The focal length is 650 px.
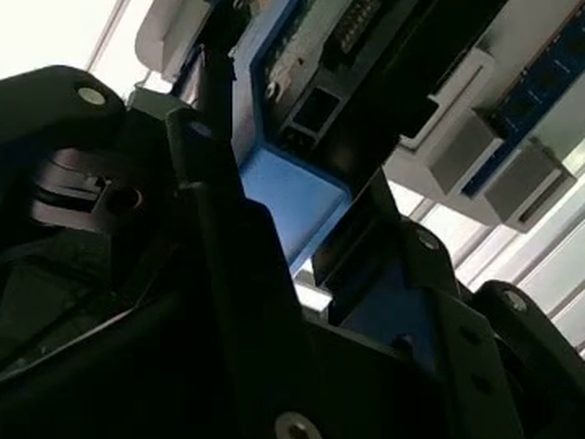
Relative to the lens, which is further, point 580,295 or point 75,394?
point 580,295

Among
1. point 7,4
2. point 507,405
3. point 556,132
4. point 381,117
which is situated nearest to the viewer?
point 507,405

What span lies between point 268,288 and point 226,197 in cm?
1.9

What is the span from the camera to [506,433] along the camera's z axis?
0.286ft

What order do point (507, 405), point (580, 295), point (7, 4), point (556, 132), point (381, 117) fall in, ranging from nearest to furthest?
point (507, 405) → point (381, 117) → point (7, 4) → point (556, 132) → point (580, 295)

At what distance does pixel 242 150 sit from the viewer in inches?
4.80

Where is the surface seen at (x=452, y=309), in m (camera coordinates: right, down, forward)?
(0.025, 0.014, 0.107)

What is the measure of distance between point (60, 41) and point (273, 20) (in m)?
0.147

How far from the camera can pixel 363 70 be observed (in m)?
0.113

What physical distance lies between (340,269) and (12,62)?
19.0 cm

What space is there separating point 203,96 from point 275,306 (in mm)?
65

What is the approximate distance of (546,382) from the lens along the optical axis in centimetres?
11.4

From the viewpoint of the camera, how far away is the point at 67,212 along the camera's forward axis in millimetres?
103

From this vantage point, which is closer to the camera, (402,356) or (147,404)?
(147,404)

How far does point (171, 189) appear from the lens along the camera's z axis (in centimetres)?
10.2

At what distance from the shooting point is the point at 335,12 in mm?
117

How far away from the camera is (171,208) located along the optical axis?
99 mm

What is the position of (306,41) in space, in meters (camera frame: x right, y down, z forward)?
(0.003, -0.035, 0.125)

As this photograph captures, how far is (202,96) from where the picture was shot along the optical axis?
0.134m

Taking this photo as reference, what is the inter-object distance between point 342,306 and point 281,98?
0.145 feet

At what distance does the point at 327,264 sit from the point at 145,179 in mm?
50

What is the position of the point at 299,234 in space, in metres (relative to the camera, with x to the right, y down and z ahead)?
(0.001, 0.003, 0.128)

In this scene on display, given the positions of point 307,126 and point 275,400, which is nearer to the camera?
point 275,400
